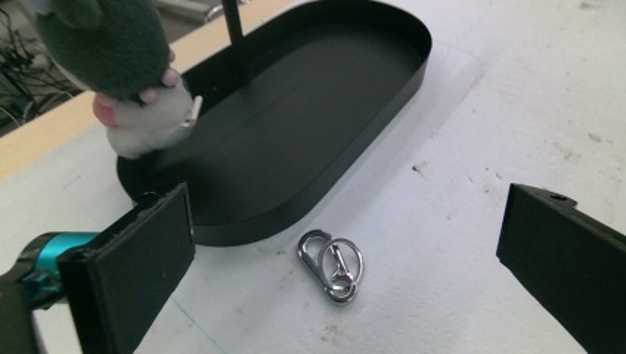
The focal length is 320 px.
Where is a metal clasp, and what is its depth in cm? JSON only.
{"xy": [340, 286], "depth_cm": 18.3}
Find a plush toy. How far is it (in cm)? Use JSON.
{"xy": [102, 34], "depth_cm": 15.8}
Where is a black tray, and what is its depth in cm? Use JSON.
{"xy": [309, 83], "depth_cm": 29.8}
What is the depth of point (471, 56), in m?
0.32
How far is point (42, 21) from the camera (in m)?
0.15
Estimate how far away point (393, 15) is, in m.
0.33
